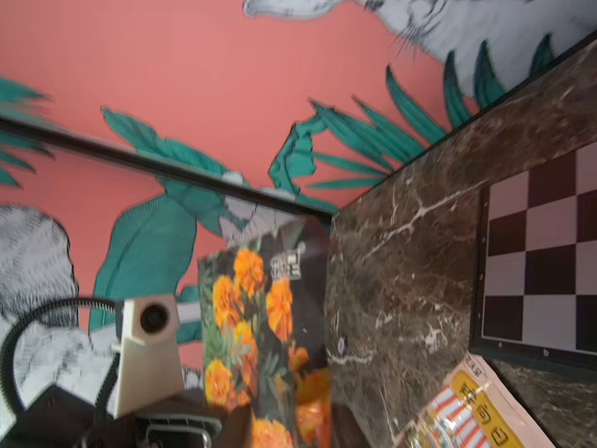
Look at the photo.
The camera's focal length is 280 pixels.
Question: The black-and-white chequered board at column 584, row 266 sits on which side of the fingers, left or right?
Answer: I'm going with right.

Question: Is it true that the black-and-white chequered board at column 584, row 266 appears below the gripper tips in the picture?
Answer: No.

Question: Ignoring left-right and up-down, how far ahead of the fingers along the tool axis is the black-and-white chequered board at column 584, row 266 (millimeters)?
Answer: 92 mm forward.

